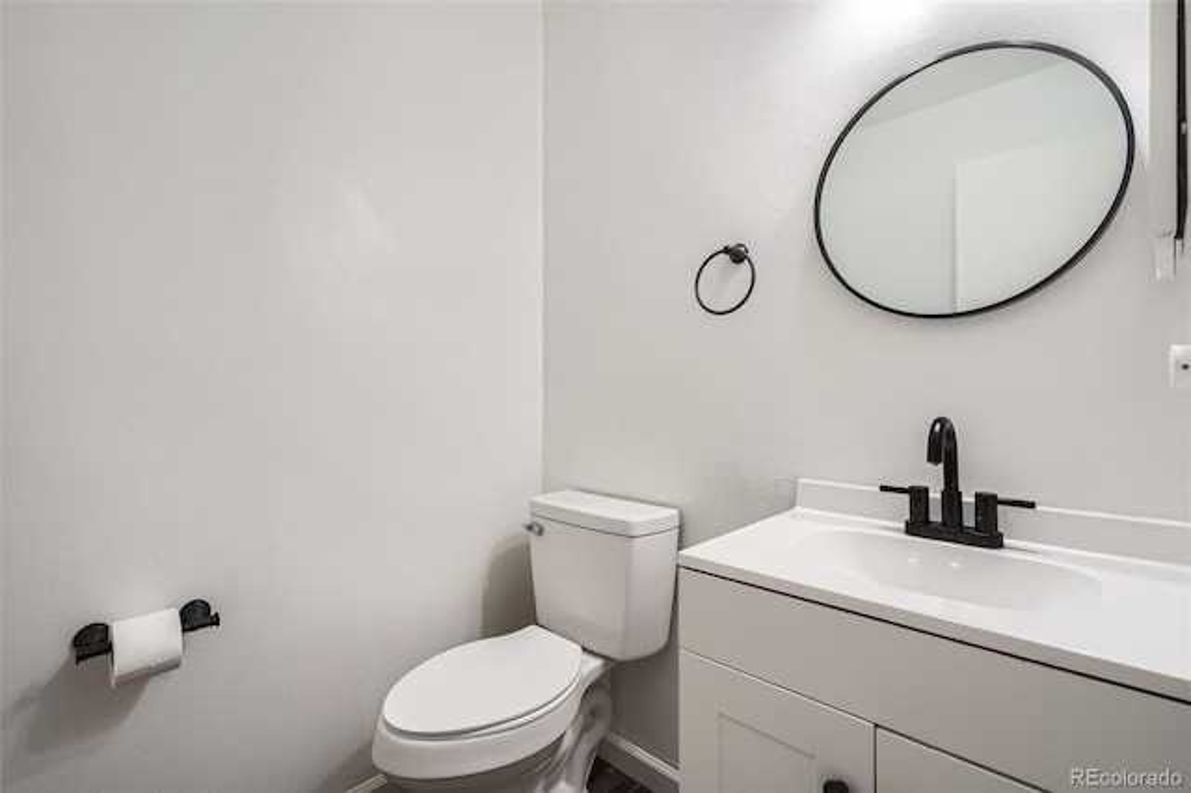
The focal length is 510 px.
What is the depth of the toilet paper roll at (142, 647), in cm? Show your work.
Edges: (177, 608), (113, 685)
Physical size: about 19.4 cm
Apparent size = sqrt((177 - 113)^2 + (685 - 608)^2) = 100 px
Distance = focal length * physical size / apparent size = 510 * 19.4 / 100 = 98.9 cm
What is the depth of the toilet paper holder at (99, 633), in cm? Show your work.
Edges: (71, 650), (215, 611)
Physical size: about 29.1 cm
Apparent size = sqrt((215 - 71)^2 + (650 - 611)^2) = 149 px
Distance = focal length * physical size / apparent size = 510 * 29.1 / 149 = 99.6 cm
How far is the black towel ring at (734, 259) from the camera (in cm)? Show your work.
Edges: (725, 245), (725, 316)
Physical size: about 18.0 cm
Apparent size = 316 - 245 = 71 px
Distance = focal length * physical size / apparent size = 510 * 18.0 / 71 = 129.3 cm
